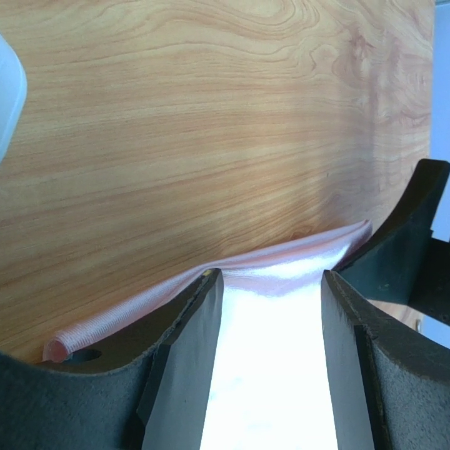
Operator: how far the pink cloth at (x=269, y=270) from gripper fingers
Use centimetres.
Robot: The pink cloth at (x=269, y=270) lies roughly 4cm from the fingertips.
